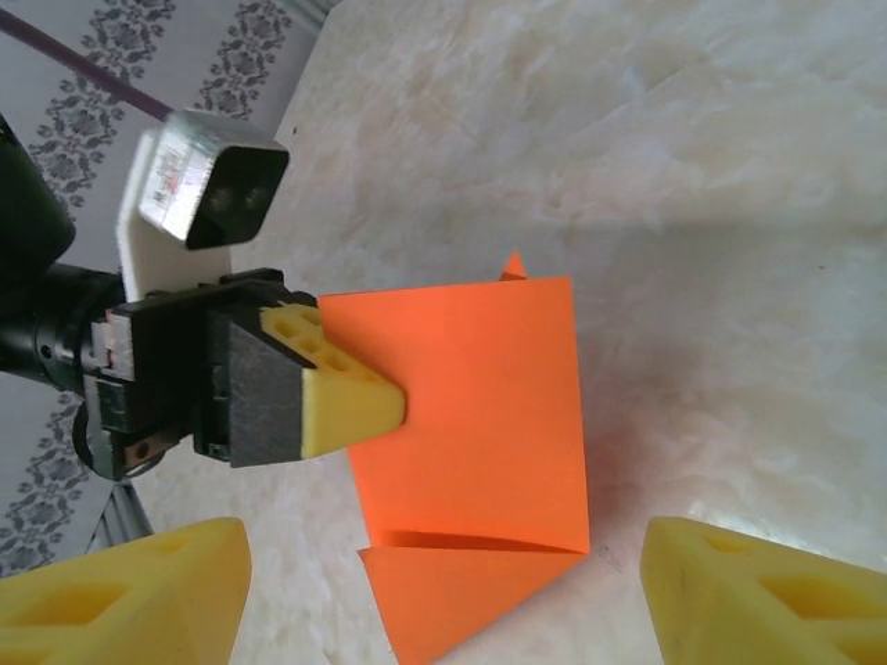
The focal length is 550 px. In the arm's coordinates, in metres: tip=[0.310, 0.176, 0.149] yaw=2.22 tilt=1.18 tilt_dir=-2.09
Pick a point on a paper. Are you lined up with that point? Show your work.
Paper: at (473, 492)
Going straight down, the gripper lands at: (732, 608)
Offset right in the image ≈ -0.056 m
Offset up in the image ≈ 0.036 m
Image right, in the arm's axes = (cos(yaw), sin(yaw)) = (cos(2.22), sin(2.22)) = (-0.605, 0.797)
Image up, in the arm's axes = (-sin(yaw), cos(yaw)) = (-0.797, -0.605)
Move = offset right × image right + offset up × image up = -0.056 × (-0.605, 0.797) + 0.036 × (-0.797, -0.605) = (0.005, -0.066) m
Goal = tip + move = (0.310, 0.176) + (0.005, -0.066) = (0.315, 0.110) m
Distance to move = √(0.005² + (-0.066)²) = 0.066 m
Lined up (within 0.02 m)? 0.066 ≥ 0.02, so no
